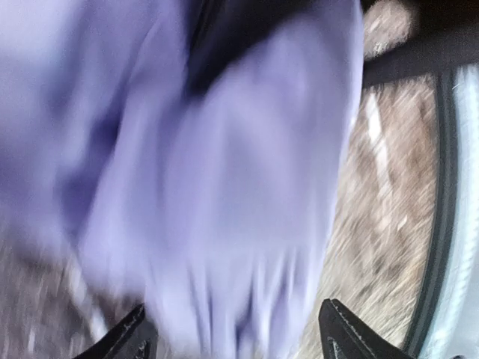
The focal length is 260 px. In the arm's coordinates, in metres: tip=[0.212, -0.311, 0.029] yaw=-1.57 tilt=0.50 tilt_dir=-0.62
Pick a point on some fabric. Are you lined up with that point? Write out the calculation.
Fabric: pixel (191, 203)
Going straight down, the gripper lands at: (227, 297)
Error right in the image: about -0.014 m
Error up in the image: about 0.045 m
Image right, in the arm's axes = (cos(yaw), sin(yaw)) = (cos(-1.57), sin(-1.57)) = (0.001, -1.000)
Image up, in the arm's axes = (-sin(yaw), cos(yaw)) = (1.000, 0.001)
Move = error right * image right + error up * image up = -0.014 * (0.001, -1.000) + 0.045 * (1.000, 0.001) = (0.045, 0.014) m
Goal = tip + move = (0.212, -0.311) + (0.045, 0.014) = (0.257, -0.297) m
Length of the move = sqrt(0.045^2 + 0.014^2) = 0.047 m
Lined up (within 0.02 m)? 0.047 >= 0.02, so no
